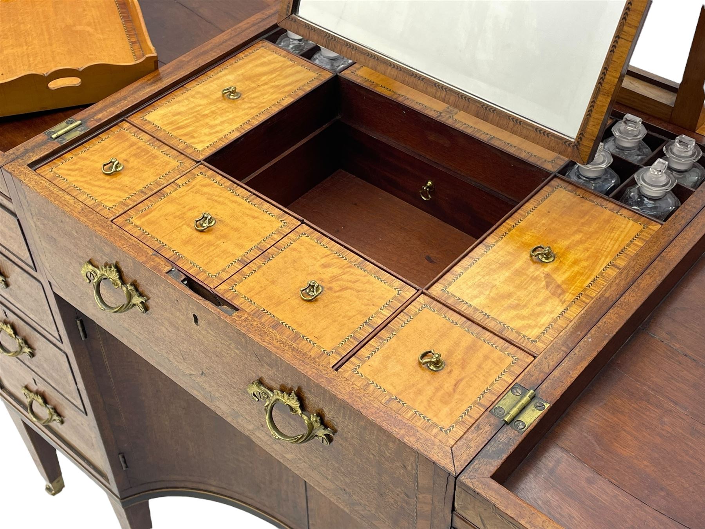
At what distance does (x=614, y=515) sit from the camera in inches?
43.7

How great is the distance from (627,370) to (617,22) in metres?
0.49

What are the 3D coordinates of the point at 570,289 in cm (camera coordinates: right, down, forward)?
(31, 4, 129)

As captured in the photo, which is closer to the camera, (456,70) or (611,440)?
(611,440)

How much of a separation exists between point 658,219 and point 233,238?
0.65 m

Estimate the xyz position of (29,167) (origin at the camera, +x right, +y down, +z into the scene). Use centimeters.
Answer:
(-54, -16, 149)

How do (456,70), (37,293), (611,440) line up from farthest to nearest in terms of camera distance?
(37,293) → (456,70) → (611,440)

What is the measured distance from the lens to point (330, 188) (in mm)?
1713

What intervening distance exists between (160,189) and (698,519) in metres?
0.92

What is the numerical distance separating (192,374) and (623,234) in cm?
72

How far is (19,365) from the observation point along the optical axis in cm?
215

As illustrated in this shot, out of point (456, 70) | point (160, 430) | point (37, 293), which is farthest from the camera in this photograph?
point (160, 430)

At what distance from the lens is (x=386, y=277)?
1.31m

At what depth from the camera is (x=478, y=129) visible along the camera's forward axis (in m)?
1.52

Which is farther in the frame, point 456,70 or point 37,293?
point 37,293

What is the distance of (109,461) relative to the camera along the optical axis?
215cm

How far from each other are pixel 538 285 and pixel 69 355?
1.04 m

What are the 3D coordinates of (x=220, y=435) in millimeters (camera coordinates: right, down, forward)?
(-300, 388, 2039)

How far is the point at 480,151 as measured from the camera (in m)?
1.51

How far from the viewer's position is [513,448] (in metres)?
1.10

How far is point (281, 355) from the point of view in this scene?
1.22 meters

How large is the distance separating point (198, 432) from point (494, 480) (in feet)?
3.78

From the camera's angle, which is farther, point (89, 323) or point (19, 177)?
point (89, 323)
